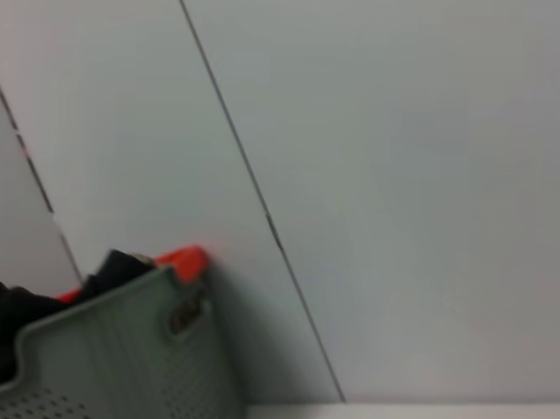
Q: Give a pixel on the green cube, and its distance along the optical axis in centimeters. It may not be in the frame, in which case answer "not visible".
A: not visible
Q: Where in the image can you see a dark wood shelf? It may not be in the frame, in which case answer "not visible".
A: not visible
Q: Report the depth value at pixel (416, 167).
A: approx. 50.1 cm
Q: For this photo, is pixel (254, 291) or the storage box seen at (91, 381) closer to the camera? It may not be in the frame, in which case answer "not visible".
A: the storage box seen at (91, 381)
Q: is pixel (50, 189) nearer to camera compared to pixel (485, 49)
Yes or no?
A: no
